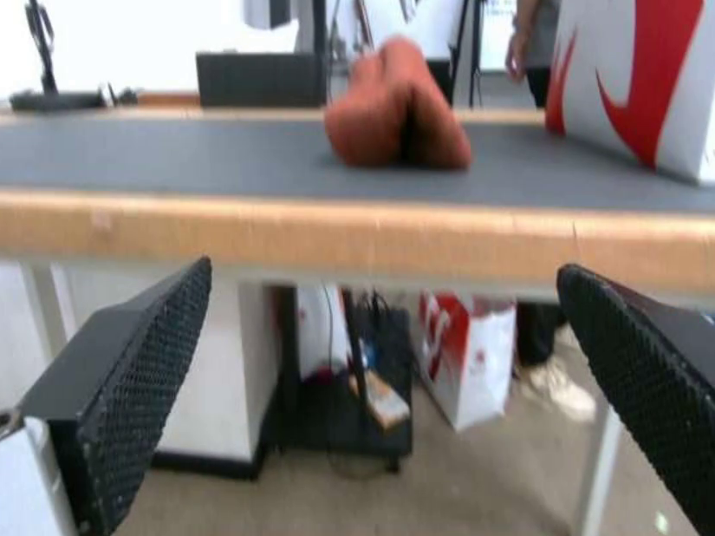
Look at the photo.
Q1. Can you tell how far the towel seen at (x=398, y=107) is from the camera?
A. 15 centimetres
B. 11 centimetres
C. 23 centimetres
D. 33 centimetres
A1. D.

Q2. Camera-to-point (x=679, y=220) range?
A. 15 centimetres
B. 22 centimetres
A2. B.

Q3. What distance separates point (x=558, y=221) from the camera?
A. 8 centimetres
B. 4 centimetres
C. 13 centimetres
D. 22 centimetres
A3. D.

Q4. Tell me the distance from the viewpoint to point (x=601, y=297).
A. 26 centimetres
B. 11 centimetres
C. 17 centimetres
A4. B.

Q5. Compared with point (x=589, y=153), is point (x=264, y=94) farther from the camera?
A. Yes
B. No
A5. A.

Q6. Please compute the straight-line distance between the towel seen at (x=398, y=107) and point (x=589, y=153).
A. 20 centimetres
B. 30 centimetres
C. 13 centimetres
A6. A.

